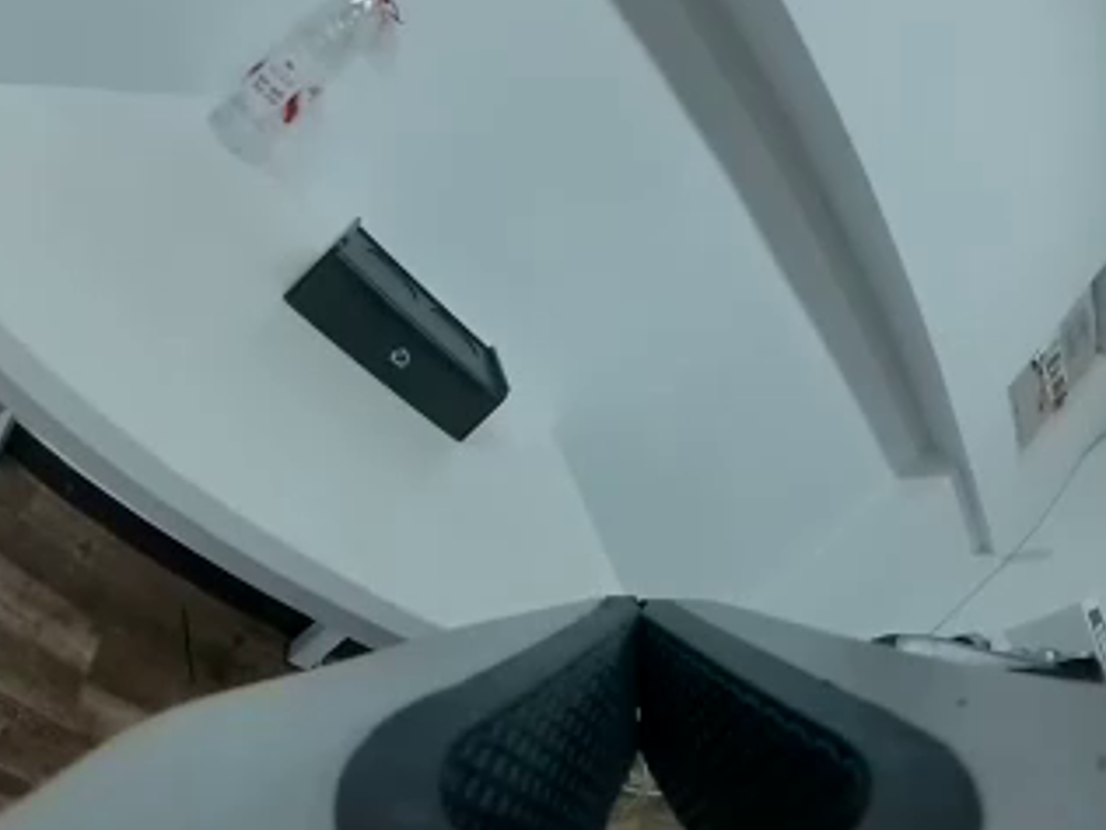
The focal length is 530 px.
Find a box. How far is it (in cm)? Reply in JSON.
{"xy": [400, 334], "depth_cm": 49.6}
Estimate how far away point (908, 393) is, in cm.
133.1
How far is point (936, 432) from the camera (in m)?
1.349
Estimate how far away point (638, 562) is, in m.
1.196
